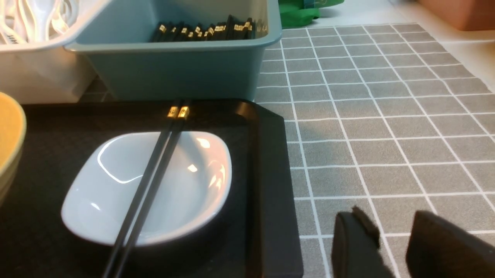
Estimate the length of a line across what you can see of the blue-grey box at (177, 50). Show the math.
True size ≈ 19.8 cm
Opposite edges: (68, 50), (264, 50)
Size in pixels = 264 - 68 = 196 px
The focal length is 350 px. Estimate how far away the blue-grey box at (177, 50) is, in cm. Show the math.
Depth = focal length * true size / size in pixels = 350 * 19.8 / 196 = 35.4 cm
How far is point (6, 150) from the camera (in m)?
0.253
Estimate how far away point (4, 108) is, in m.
0.273
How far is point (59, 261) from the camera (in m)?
0.267
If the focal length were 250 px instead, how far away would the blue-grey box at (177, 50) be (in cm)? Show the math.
Depth = focal length * true size / size in pixels = 250 * 19.8 / 196 = 25.3 cm
